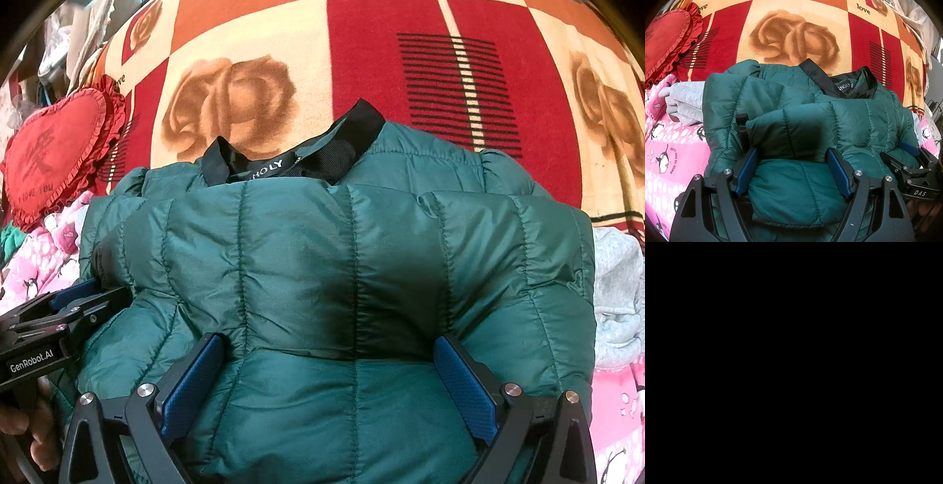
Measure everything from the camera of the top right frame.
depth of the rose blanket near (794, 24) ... 19.0 centimetres
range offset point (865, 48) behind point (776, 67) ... 4.4 centimetres
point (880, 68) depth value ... 24.3 centimetres
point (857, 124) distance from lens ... 11.1 centimetres
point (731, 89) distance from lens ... 11.8 centimetres
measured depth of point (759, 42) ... 19.7 centimetres
